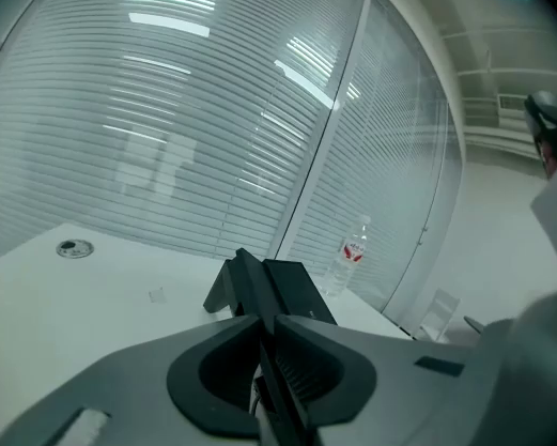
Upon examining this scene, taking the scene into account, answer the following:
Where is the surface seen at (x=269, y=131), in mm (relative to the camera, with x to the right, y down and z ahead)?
(-18, -230, 378)

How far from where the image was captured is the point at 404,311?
1096 mm

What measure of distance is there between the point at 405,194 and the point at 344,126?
544mm

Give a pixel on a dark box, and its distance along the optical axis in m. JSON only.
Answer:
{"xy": [288, 285], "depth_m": 0.171}

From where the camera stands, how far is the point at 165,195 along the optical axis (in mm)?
302

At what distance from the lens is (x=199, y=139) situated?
1.011ft

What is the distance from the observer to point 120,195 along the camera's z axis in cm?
25.1

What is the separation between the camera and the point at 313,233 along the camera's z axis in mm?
519

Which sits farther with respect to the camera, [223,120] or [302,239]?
[302,239]

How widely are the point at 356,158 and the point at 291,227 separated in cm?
34.8

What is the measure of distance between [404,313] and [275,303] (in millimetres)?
1631

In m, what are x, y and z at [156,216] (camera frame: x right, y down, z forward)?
(-0.269, -0.019, 0.302)

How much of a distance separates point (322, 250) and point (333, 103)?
1.589 ft

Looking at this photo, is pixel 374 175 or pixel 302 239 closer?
pixel 302 239

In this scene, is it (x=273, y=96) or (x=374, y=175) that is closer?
(x=273, y=96)

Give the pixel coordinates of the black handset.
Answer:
[281, 399]

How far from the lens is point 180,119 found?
277 mm

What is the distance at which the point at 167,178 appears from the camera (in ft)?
0.971

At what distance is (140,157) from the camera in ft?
0.844
